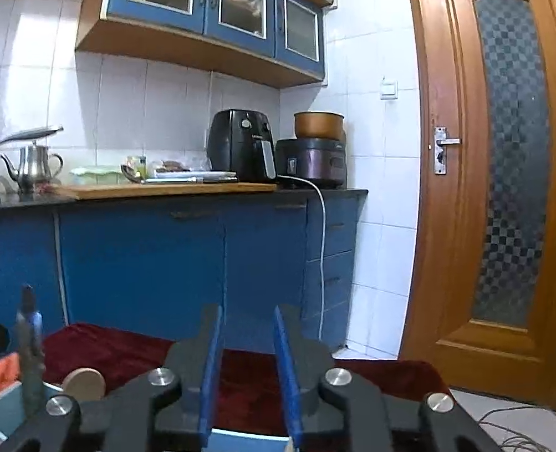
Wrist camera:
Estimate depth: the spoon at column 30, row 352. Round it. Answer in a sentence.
In camera coordinates, the spoon at column 30, row 352 has a depth of 7in.

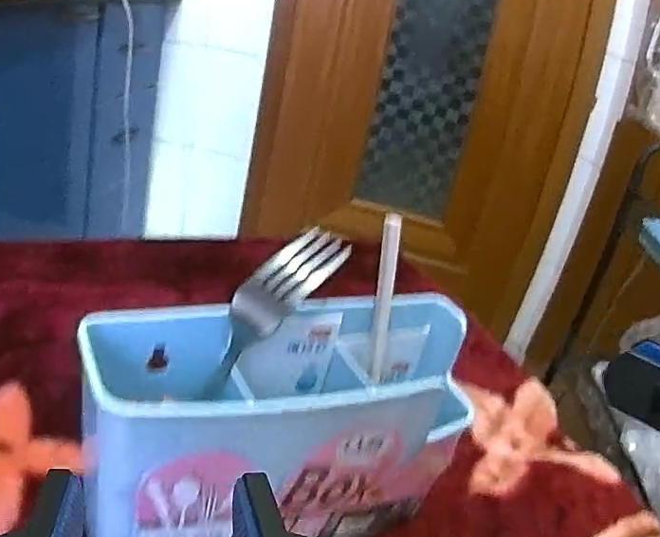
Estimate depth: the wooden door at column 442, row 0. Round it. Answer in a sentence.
In camera coordinates, the wooden door at column 442, row 0 has a depth of 53in.

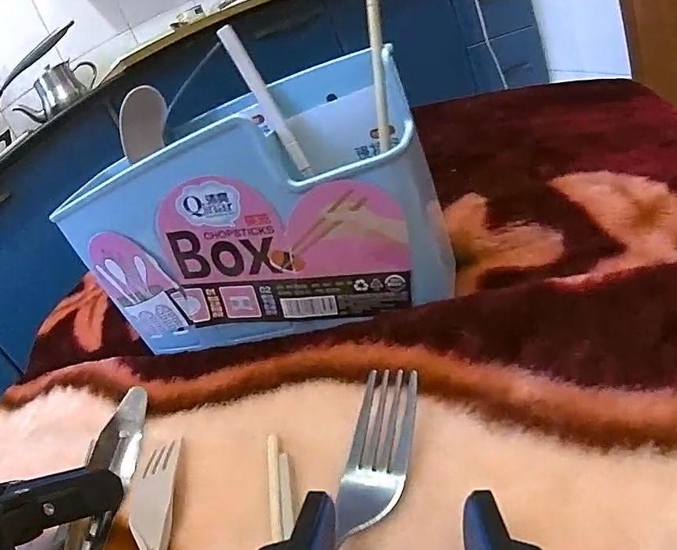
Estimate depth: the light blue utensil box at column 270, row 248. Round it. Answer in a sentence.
In camera coordinates, the light blue utensil box at column 270, row 248 has a depth of 8in.

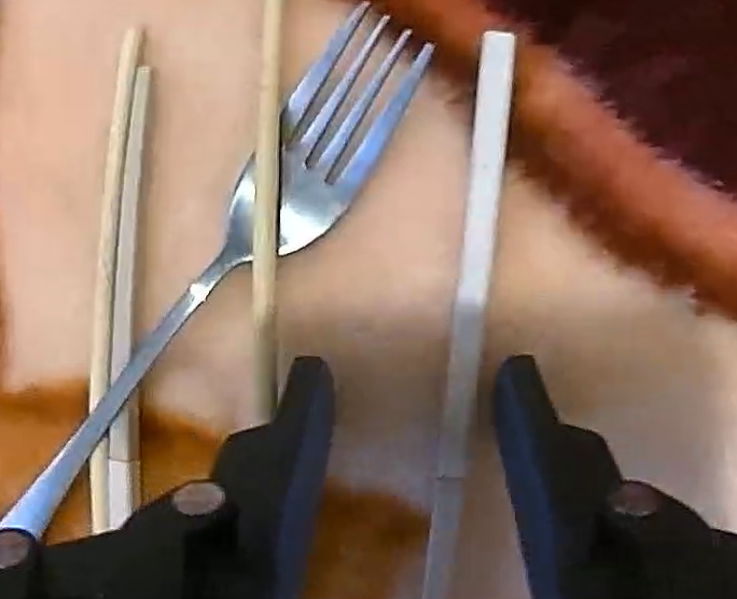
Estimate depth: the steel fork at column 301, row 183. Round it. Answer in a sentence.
In camera coordinates, the steel fork at column 301, row 183 has a depth of 5in.

